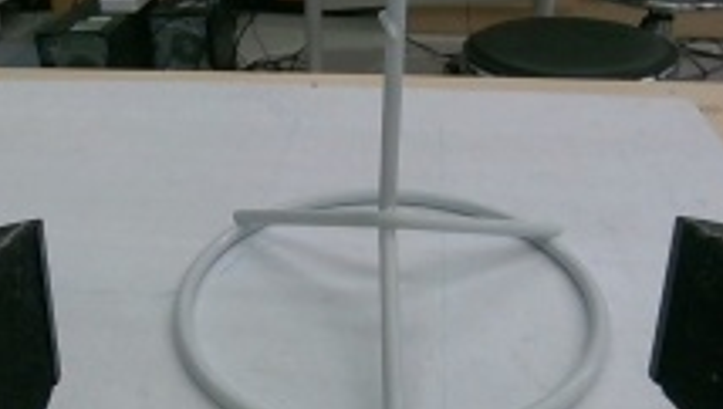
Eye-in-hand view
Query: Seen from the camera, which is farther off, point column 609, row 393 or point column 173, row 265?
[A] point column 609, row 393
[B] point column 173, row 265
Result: [B] point column 173, row 265
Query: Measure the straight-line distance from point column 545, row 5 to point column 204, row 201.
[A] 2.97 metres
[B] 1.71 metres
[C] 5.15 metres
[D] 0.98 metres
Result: [B] 1.71 metres
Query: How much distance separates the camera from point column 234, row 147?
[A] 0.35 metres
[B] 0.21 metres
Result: [A] 0.35 metres
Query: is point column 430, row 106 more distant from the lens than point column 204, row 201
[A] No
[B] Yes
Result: [B] Yes
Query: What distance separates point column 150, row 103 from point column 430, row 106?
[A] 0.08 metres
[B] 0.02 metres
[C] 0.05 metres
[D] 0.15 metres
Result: [D] 0.15 metres
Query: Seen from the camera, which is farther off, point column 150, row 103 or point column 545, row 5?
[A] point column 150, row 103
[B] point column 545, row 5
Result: [B] point column 545, row 5
